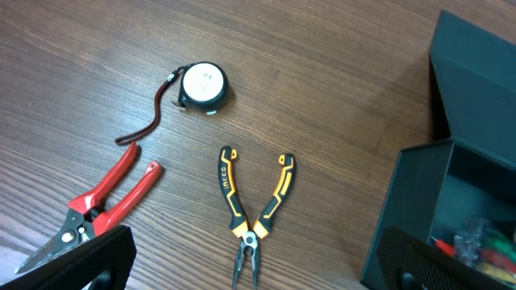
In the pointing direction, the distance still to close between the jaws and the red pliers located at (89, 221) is 141 mm.
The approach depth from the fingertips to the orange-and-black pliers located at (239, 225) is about 150 mm.
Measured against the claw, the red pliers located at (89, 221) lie left.
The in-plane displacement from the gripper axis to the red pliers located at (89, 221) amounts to 180 mm to the left and 122 mm down.
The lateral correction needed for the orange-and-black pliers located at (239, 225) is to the left.
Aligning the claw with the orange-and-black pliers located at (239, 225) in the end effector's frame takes 21 mm to the left and 134 mm down.
